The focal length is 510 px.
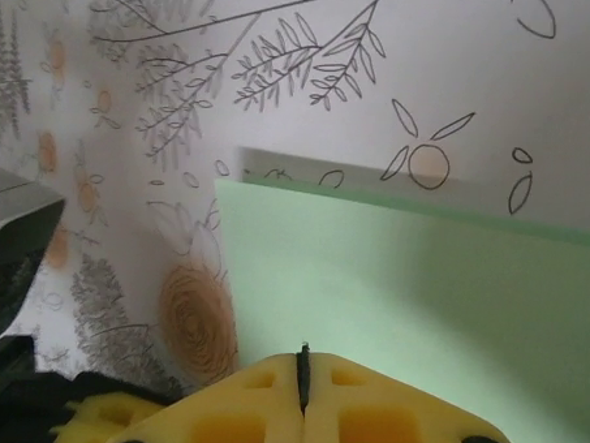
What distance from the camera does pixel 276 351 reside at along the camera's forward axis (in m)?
0.14

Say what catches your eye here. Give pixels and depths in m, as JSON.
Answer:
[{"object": "paper", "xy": [449, 292], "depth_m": 0.105}]

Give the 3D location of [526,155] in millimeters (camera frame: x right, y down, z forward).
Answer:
(42, -12, 90)

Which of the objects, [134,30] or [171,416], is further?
[134,30]

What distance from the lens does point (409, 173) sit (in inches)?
4.20

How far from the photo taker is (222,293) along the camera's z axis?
6.12 inches

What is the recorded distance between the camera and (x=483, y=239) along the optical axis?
0.10m

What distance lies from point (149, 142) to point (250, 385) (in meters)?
0.11

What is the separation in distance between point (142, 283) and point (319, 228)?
0.09 metres

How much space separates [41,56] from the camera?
217mm

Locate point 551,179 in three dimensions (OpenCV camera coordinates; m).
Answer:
(0.045, -0.007, 0.088)

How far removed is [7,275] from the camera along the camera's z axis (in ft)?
0.40

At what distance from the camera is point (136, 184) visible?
0.18 metres

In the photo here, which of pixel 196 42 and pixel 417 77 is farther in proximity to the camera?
pixel 196 42

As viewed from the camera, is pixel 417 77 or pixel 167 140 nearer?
pixel 417 77

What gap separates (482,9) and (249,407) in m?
0.08

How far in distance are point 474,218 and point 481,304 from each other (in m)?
0.02

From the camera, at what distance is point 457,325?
105 millimetres
